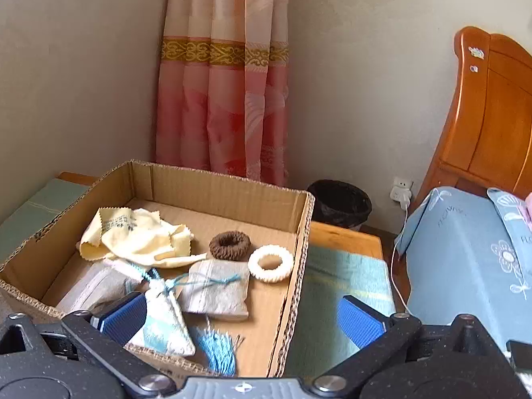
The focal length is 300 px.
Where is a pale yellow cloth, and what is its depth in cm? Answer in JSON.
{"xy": [133, 237], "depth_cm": 32.5}
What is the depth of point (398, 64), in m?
0.882
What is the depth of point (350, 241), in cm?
41.9
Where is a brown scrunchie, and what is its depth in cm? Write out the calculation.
Location: (230, 246)
Endpoints: (209, 246), (252, 246)
Size in the image = 252 - 209 = 43 px
Real size ≈ 5.0 cm
Depth = focal length × real size / size in the image = 300 × 5.0 / 43 = 34.9 cm
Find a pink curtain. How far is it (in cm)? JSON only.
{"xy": [223, 72], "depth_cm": 69.9}
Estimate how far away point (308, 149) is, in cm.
117.3
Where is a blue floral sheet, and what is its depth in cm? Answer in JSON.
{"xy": [466, 265], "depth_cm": 60.8}
